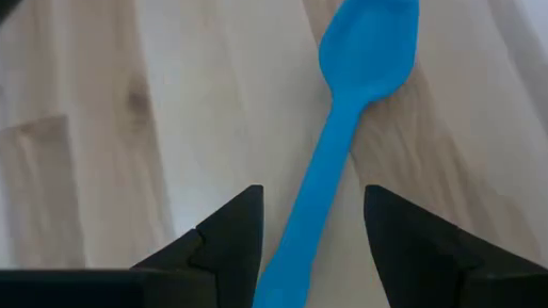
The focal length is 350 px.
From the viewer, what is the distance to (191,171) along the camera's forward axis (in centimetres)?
16.8

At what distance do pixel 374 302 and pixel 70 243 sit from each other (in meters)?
0.14

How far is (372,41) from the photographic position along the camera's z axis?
5.74 inches

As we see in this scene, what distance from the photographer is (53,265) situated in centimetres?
16.5

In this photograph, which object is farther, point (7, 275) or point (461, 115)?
point (461, 115)

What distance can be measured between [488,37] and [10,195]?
9.94 inches

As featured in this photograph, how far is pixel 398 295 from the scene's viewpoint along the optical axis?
0.08 m

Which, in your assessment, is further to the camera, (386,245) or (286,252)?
(286,252)

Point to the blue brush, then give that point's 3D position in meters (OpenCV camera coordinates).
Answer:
(341, 140), at (0.030, -0.006, 0.150)

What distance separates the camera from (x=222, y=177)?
0.17 m

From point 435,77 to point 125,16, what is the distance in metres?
0.17

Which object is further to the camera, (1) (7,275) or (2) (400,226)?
(2) (400,226)

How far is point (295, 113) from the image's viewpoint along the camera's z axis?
0.557ft

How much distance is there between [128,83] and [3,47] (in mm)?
76

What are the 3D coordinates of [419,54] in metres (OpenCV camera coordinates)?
(0.074, -0.050, 0.171)

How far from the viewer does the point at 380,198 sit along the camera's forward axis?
0.09 meters

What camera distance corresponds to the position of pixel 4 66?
0.19 m

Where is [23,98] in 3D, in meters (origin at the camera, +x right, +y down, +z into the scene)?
(-0.131, -0.029, 0.183)
